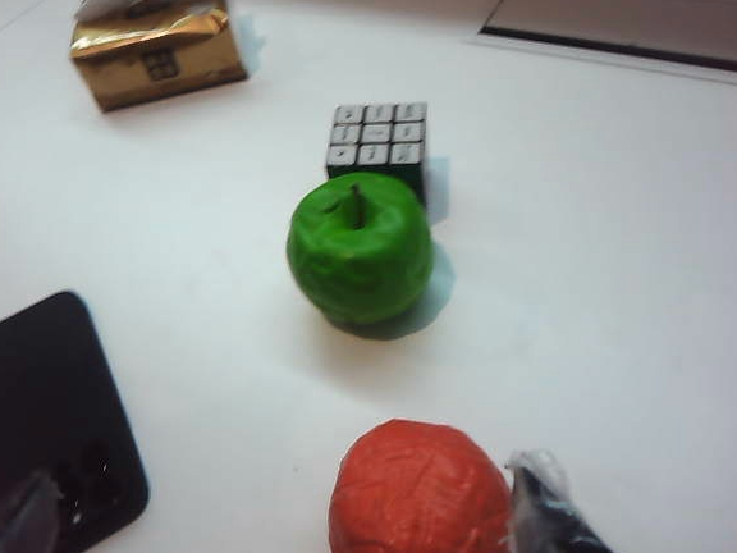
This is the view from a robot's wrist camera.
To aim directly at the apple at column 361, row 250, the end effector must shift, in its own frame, down.
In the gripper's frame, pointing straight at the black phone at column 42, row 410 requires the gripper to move down.
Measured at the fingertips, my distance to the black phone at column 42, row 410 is 0.276 meters.
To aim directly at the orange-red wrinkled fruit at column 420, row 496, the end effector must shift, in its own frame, down.
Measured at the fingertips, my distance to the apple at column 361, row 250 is 0.189 meters.
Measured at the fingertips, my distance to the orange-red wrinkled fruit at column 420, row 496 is 0.123 meters.
